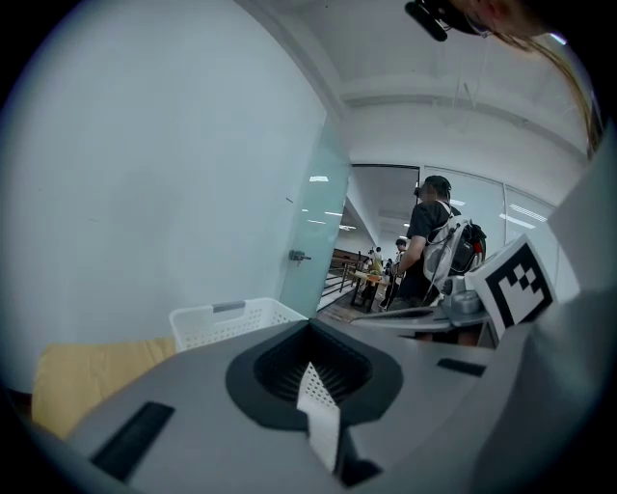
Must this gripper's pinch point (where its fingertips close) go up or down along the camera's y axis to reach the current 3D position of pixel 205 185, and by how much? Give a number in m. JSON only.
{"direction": "up", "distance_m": 0.348}

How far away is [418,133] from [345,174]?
1223mm

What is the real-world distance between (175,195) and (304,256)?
0.950 meters

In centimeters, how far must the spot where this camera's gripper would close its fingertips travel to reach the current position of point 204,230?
74.4

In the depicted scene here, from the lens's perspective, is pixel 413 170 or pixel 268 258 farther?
pixel 413 170

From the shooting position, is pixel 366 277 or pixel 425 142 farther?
pixel 366 277

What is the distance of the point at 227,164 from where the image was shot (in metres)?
0.630

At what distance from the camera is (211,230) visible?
0.656 meters

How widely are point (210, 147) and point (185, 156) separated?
5.19 inches

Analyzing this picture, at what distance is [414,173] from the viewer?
153.8 cm

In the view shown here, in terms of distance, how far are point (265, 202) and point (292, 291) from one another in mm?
775

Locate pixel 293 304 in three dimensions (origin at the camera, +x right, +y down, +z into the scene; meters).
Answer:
(-0.134, 0.526, 1.300)

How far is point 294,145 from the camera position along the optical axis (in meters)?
0.981

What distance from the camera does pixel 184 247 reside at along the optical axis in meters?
0.557

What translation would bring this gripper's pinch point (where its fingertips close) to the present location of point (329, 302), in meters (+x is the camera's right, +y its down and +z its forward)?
(0.433, 1.080, 2.786)

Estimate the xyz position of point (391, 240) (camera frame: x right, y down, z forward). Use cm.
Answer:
(238.3, -20.6, 379.8)

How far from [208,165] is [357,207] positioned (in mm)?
2822

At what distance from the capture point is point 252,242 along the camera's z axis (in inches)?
35.27

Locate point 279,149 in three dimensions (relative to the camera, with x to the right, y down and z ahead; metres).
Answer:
(-0.198, -0.680, 0.878)

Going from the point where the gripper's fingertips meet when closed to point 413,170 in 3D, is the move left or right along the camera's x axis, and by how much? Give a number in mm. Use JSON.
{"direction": "right", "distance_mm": 1319}

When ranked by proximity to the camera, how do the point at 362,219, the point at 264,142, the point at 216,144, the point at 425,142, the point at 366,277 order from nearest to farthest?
the point at 216,144
the point at 264,142
the point at 425,142
the point at 366,277
the point at 362,219

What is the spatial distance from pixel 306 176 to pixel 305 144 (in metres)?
0.273

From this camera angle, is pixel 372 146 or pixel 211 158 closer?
pixel 211 158

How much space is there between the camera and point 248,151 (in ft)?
2.313

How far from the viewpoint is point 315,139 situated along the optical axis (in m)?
1.167

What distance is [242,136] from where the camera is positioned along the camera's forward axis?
0.643 meters

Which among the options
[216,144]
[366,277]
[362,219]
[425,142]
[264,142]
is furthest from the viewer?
[362,219]
